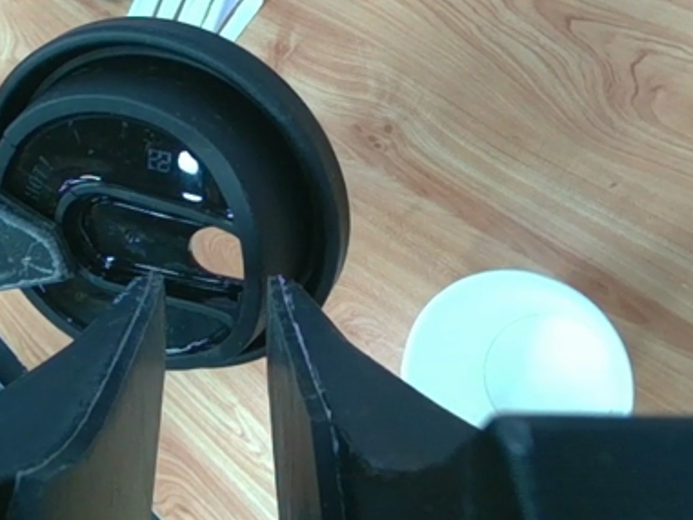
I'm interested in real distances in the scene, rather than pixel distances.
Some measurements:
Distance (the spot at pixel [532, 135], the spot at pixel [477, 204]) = 4.5 cm
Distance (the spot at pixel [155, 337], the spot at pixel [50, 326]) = 46.4 cm
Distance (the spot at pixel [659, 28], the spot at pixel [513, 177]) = 9.9 cm
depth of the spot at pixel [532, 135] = 42.7 cm
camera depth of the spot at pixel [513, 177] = 42.9 cm
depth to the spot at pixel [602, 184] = 41.2 cm
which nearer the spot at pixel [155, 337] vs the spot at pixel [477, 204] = The spot at pixel [155, 337]
